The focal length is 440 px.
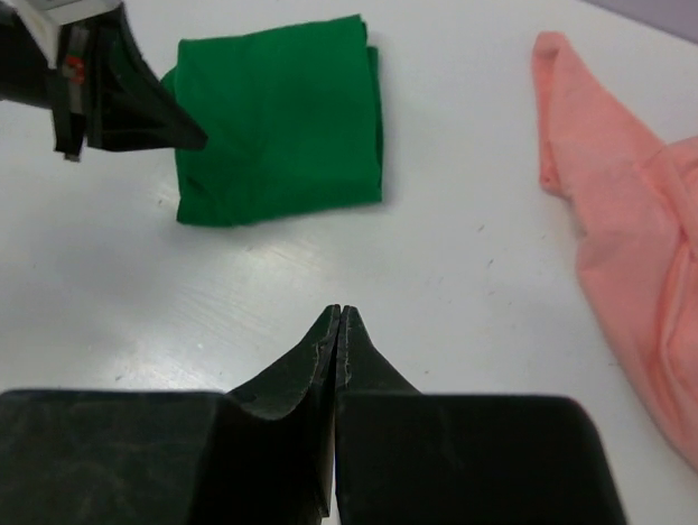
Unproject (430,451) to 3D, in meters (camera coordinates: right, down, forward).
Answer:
(0.006, 0.013, 0.031)

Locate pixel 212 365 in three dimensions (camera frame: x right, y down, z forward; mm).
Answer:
(-132, 99, 426)

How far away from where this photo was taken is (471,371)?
1.360 feet

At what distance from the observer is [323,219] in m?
0.451

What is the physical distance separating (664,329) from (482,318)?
16.3 cm

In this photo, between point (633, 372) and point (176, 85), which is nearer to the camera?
point (633, 372)

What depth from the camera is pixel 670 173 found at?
1.332 feet

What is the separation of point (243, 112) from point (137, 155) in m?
0.129

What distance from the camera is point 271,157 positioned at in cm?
44.5

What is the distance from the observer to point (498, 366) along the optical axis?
1.361ft

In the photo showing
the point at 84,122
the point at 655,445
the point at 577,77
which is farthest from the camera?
the point at 577,77

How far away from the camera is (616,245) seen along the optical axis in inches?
15.65

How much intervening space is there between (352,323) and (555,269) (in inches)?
14.46

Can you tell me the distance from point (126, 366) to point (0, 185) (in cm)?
24.5

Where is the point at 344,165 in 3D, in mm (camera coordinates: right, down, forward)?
(-4, -97, 442)

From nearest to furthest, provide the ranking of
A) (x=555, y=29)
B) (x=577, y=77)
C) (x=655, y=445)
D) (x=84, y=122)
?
(x=84, y=122), (x=655, y=445), (x=577, y=77), (x=555, y=29)

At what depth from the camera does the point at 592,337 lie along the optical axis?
416 mm

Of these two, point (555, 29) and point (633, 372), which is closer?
point (633, 372)

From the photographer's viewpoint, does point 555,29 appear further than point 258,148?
Yes

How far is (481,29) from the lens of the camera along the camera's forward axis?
1.595ft

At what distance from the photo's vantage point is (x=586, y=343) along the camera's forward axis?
0.415 metres

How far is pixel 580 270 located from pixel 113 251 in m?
0.468

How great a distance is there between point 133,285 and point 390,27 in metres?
0.393
